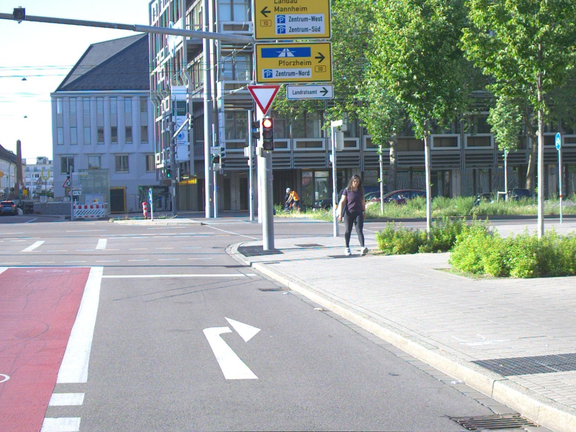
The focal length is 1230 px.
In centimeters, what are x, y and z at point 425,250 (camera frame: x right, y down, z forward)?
(288, 71, 2584)

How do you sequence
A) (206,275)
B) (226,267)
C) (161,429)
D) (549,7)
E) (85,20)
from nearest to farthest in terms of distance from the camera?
(161,429) < (549,7) < (206,275) < (226,267) < (85,20)

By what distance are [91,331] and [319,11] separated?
17887 millimetres

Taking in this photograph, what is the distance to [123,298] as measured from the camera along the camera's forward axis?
59.5ft

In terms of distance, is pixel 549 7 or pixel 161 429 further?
pixel 549 7

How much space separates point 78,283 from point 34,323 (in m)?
6.07

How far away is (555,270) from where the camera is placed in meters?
18.6

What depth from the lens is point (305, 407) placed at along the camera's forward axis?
9.01m

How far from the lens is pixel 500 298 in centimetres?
1588

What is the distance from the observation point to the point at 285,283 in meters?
21.0

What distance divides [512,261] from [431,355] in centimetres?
791

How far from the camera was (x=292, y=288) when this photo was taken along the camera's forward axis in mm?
19727

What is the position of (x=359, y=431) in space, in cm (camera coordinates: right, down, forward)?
(47, 140, 808)

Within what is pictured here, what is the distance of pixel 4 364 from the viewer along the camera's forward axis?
11060 mm

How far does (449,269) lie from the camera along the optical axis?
70.1ft

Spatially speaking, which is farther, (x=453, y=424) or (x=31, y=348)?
(x=31, y=348)

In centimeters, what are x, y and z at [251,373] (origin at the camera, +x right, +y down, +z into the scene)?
(-31, 135, 1066)

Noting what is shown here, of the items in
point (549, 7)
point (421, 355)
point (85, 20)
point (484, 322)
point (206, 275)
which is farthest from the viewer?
point (85, 20)

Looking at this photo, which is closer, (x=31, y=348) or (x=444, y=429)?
(x=444, y=429)

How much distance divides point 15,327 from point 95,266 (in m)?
10.9

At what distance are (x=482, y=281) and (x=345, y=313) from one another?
11.6ft

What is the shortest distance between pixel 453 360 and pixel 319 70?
20358mm

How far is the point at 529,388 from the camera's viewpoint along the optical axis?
8.99 m
